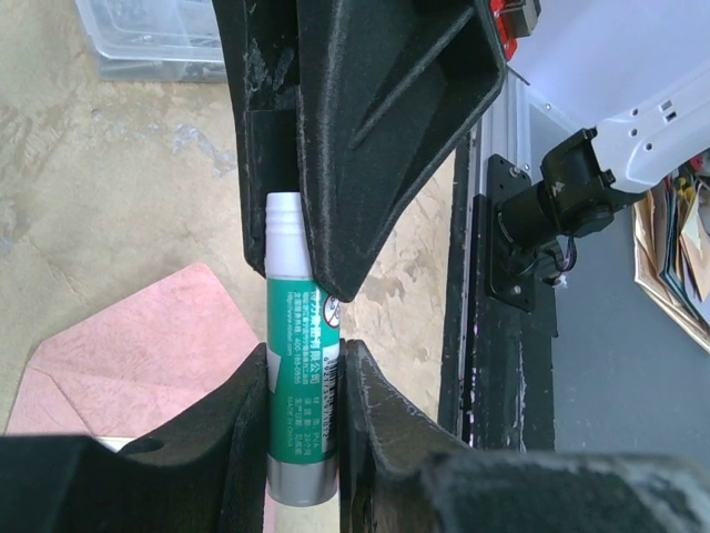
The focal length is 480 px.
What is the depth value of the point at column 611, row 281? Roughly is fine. 0.66 m
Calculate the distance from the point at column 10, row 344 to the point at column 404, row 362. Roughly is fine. 0.29 m
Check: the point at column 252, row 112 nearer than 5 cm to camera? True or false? False
